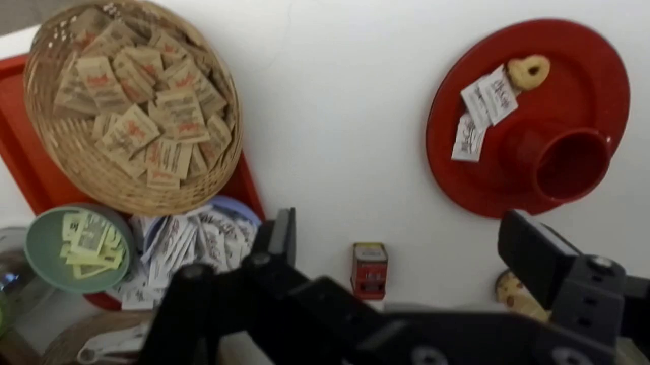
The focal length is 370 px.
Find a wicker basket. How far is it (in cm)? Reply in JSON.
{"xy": [137, 203], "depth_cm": 41.7}
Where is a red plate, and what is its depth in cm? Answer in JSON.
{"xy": [472, 187], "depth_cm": 50.7}
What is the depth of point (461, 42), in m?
0.447
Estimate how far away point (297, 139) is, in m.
0.480
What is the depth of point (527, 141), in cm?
45.0
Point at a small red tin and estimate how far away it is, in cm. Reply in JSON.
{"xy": [370, 271], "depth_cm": 50.7}
